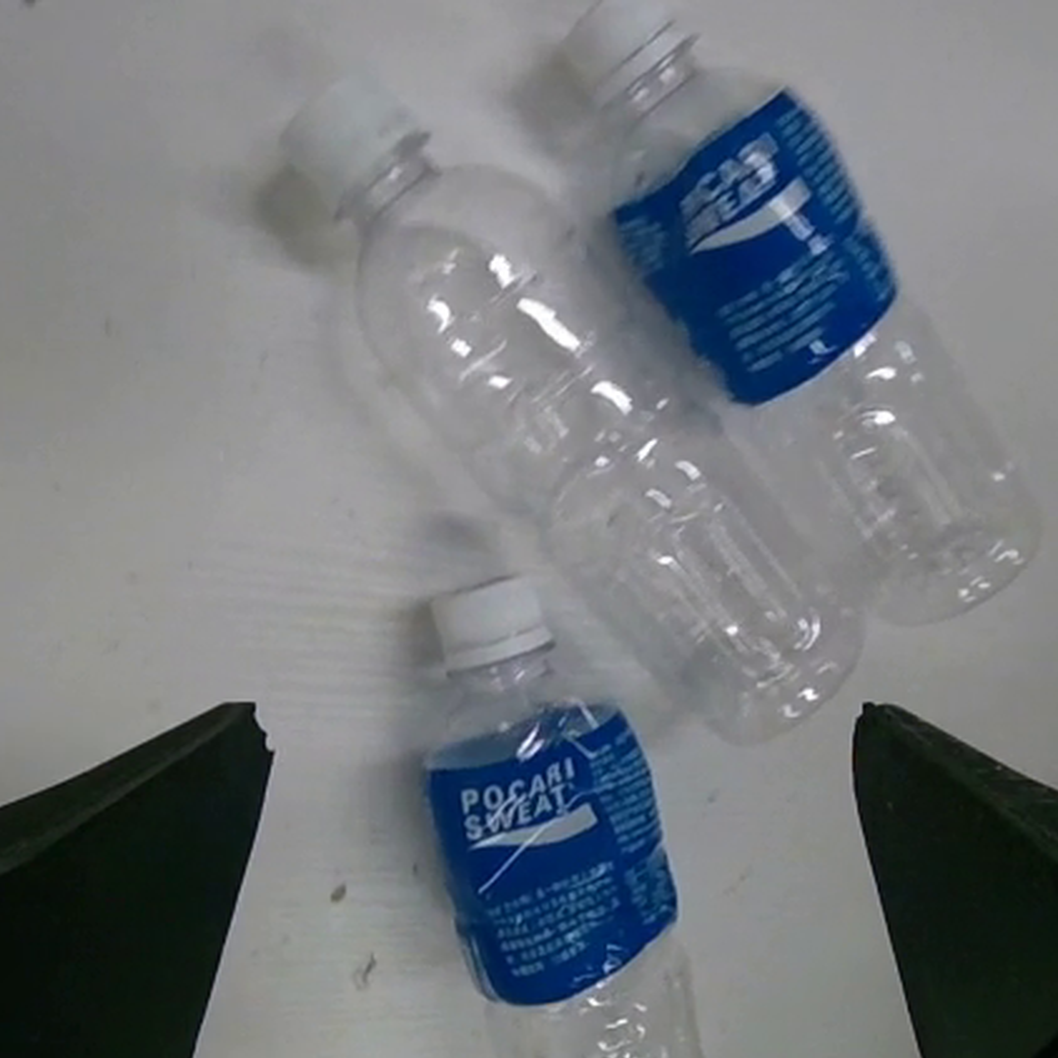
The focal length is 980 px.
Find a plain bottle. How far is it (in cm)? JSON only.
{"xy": [490, 312], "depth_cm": 27.0}
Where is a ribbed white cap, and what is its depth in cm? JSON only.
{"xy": [618, 43], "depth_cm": 25.6}
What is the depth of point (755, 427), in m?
0.313
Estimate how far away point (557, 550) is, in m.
0.305
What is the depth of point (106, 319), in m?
0.253
